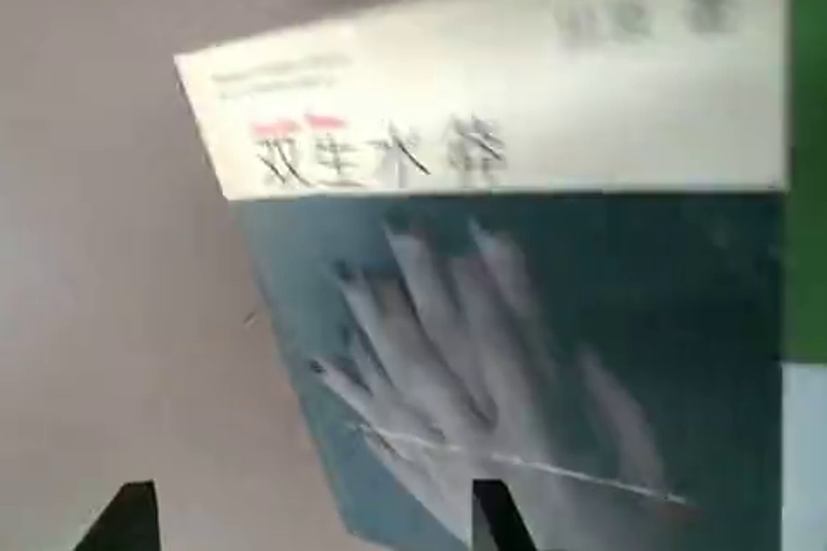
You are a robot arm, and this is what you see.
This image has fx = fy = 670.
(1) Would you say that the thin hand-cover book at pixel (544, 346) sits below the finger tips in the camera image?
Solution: no
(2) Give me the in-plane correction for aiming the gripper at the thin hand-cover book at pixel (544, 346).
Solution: right: 2.5 inches; up: 1.0 inches
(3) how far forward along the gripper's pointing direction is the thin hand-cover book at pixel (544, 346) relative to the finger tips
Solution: approx. 1.6 inches
